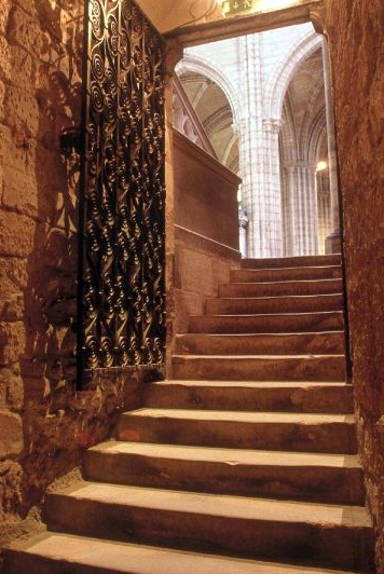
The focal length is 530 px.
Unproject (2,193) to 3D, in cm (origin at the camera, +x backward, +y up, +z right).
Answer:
(-227, 41, -83)

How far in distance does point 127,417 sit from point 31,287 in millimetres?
1001

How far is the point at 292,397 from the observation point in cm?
296

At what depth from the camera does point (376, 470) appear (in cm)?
184

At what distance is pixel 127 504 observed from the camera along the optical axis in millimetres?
2354

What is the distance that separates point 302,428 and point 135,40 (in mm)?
2549

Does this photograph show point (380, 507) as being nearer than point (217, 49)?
Yes

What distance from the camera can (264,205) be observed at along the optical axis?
11.2 meters

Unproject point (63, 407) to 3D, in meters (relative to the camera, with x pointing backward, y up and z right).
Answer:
(-2.65, -0.60, -0.65)

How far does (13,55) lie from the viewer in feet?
7.71

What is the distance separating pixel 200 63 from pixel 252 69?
1367mm

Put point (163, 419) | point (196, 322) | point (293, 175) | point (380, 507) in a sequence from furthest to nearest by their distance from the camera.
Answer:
point (293, 175) > point (196, 322) > point (163, 419) > point (380, 507)

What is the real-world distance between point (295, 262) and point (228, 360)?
2472 millimetres

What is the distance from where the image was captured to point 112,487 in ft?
8.61

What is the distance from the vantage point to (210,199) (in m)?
5.43

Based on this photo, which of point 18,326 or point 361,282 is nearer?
point 361,282

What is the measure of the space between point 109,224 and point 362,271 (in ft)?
4.92

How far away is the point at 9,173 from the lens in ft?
7.57

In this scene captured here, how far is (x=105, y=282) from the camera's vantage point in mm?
2864

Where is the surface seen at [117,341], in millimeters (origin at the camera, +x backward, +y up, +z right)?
(-2953, -301, -420)

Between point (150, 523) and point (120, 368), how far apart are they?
867mm

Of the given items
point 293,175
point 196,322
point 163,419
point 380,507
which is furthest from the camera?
point 293,175

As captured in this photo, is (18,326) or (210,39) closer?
(18,326)
